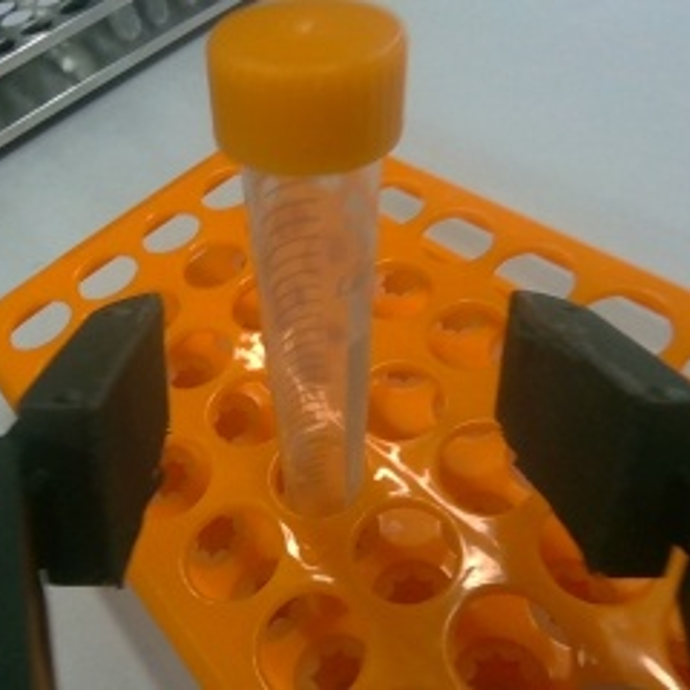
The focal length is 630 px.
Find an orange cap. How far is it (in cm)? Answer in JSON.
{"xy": [306, 56], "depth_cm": 5.8}
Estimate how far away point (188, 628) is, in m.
0.109
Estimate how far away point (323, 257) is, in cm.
7.3
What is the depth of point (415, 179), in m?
0.172
